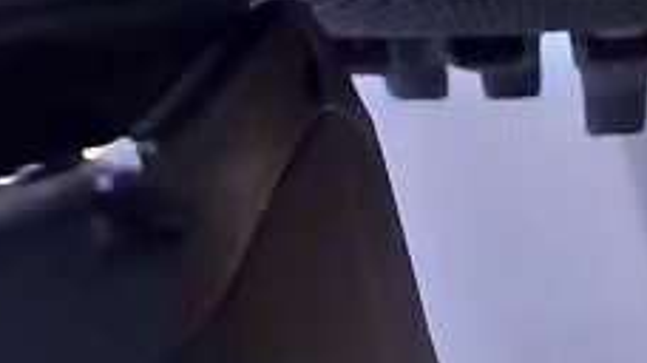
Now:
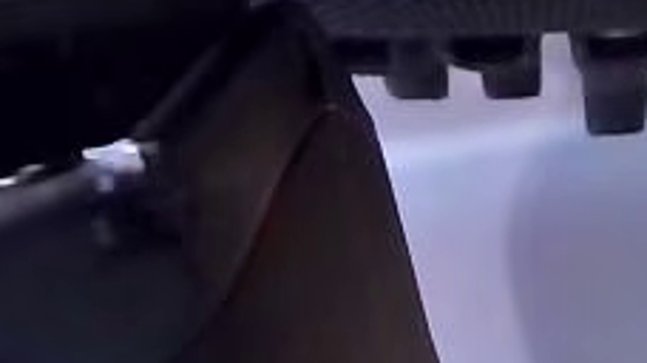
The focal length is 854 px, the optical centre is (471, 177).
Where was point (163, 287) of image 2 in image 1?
on the gripper
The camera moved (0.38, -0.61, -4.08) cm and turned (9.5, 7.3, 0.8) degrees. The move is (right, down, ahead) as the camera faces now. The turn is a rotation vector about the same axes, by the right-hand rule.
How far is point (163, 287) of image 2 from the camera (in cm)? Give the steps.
Match in image 1: it moves with the camera, so can't triangulate
Depth ≈ 4.8 cm
